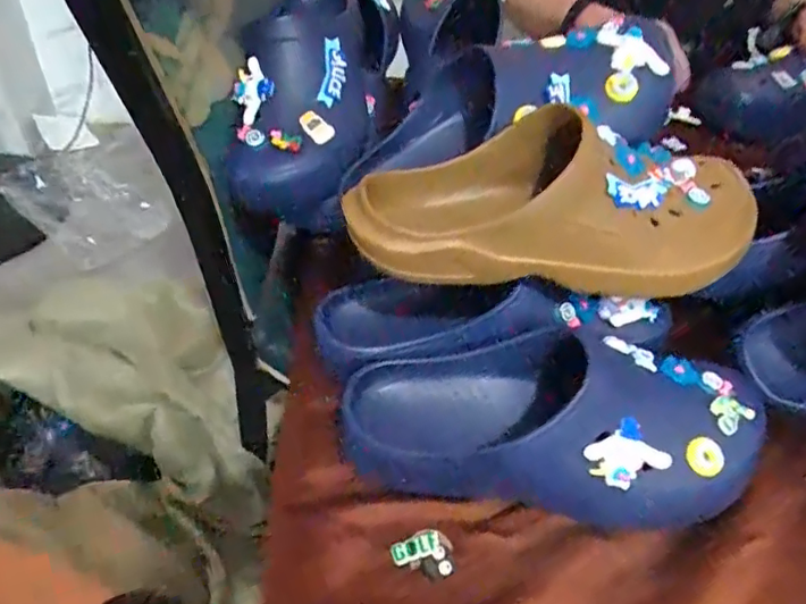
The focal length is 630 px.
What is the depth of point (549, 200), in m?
0.393
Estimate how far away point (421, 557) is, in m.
0.396
